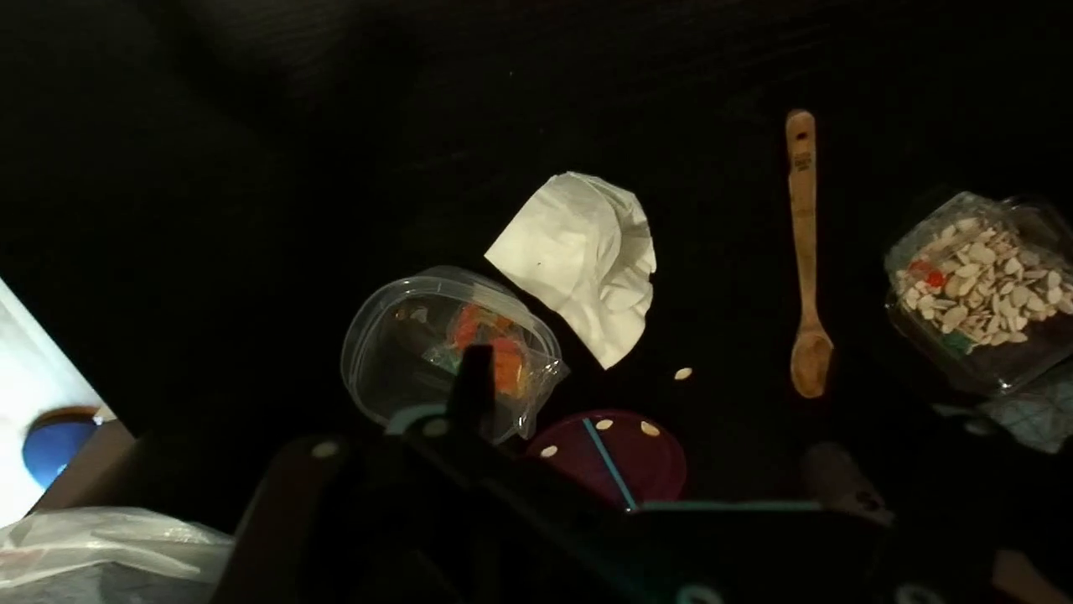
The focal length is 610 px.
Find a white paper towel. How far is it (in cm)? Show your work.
Position in the image: (572, 250)
Endpoints: (529, 198), (648, 308)
Size in pixels = √((648 − 529)² + (308 − 198)²) = 162 px
Real size ≈ 14.1 cm
Depth = focal length × real size ÷ size in pixels = 610 × 14.1 ÷ 162 = 53.1 cm
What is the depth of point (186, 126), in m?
0.479
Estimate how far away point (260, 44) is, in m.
0.449
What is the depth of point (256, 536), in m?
0.088
